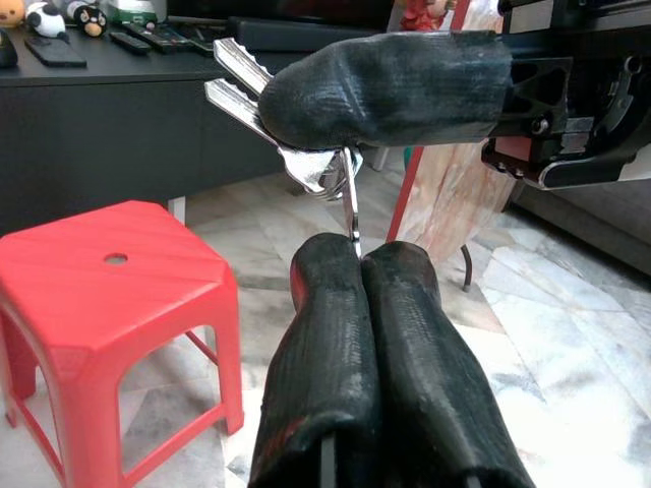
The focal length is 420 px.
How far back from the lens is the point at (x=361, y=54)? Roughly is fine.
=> 103 millimeters.
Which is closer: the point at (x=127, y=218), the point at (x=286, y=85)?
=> The point at (x=286, y=85).
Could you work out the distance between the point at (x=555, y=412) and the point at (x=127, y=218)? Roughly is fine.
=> 1139 millimeters.
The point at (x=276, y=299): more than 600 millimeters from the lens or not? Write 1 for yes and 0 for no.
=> 1
